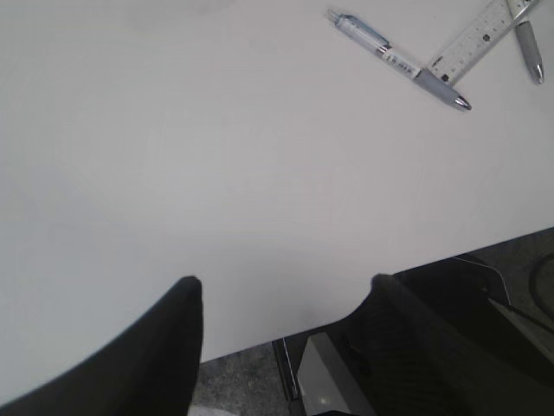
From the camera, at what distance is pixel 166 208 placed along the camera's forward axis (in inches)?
13.93

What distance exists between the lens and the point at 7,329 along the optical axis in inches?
13.35

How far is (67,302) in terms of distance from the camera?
0.34m

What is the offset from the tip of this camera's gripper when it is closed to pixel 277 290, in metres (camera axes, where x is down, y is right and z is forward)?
(0.049, -0.003, 0.236)

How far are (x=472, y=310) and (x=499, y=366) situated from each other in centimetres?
85.8

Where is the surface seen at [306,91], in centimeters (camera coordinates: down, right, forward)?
(-8.9, 2.5, 36.9)

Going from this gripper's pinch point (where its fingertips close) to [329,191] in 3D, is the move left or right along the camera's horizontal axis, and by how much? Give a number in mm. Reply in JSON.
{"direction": "right", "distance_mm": 42}

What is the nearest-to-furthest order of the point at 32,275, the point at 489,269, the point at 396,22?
the point at 32,275
the point at 396,22
the point at 489,269

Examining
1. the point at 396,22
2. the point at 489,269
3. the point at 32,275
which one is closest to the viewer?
the point at 32,275

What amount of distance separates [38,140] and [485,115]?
0.38 m

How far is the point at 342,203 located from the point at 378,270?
65 mm

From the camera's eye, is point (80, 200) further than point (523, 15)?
No

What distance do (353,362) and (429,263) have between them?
510mm

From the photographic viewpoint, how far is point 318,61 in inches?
14.61

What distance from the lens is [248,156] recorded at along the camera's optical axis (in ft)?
1.19

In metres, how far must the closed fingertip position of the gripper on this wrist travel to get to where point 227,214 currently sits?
0.24

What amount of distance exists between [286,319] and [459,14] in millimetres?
307

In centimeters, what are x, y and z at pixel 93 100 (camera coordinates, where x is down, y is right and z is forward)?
(-7.7, -15.2, 35.6)

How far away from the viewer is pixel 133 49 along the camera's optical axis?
14.20 inches

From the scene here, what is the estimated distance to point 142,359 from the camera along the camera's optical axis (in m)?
0.08

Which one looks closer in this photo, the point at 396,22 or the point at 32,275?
the point at 32,275

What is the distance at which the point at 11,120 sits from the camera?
13.82 inches

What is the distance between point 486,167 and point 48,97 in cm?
37.7

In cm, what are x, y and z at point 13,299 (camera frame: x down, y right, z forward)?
(8.3, -21.0, 34.1)

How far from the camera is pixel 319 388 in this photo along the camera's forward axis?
889 millimetres

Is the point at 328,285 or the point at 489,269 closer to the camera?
the point at 328,285

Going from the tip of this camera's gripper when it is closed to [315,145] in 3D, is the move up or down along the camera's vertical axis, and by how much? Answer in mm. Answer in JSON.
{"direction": "up", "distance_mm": 74}
